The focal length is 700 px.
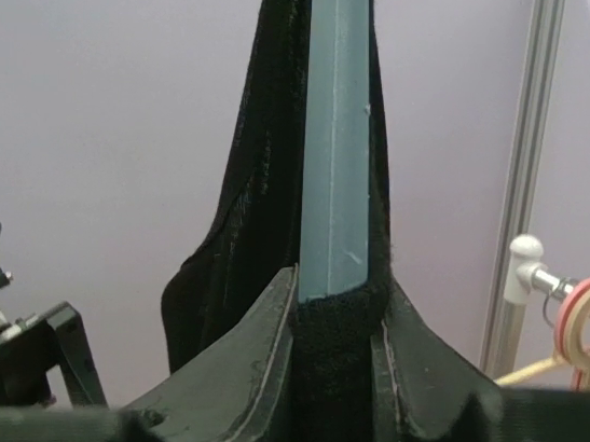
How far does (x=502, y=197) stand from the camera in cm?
108.8

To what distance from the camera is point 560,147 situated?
993mm

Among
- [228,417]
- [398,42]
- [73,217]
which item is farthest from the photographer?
[398,42]

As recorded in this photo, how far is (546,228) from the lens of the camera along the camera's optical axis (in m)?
1.022

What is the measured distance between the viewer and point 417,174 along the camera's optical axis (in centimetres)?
102.6

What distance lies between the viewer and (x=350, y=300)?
11.6 centimetres

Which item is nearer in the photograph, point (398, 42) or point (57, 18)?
point (57, 18)

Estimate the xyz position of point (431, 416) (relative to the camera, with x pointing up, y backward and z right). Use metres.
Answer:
(-0.020, -0.072, 0.014)

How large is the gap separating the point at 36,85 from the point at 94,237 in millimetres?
196

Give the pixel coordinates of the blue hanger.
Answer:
(335, 91)

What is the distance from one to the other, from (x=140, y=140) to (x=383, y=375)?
810mm

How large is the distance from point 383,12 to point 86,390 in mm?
648

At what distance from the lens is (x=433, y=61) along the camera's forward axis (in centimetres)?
97.8

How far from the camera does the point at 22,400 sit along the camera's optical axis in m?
0.507

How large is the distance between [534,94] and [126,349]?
0.689 meters

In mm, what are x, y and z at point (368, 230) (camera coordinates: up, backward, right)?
(-2, -126, 13)

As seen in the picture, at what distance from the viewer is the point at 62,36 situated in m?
0.801

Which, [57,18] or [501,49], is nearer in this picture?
[57,18]
